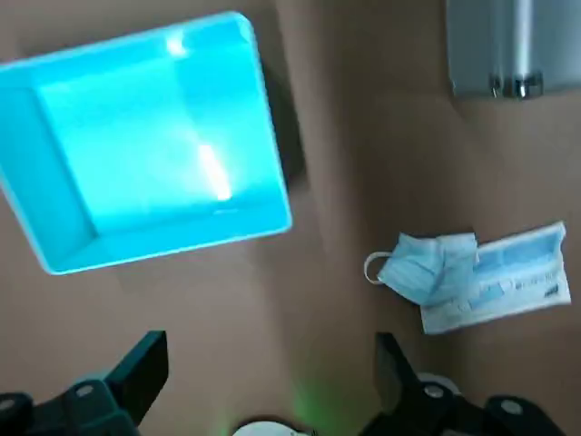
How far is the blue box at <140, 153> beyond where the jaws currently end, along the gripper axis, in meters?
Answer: Roughly 0.351 m
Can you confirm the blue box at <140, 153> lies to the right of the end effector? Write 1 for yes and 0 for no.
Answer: 0
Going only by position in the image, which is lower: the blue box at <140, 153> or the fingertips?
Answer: The fingertips
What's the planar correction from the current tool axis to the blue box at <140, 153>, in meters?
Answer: Left 0.212 m, up 0.104 m
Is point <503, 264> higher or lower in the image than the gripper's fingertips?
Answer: Higher
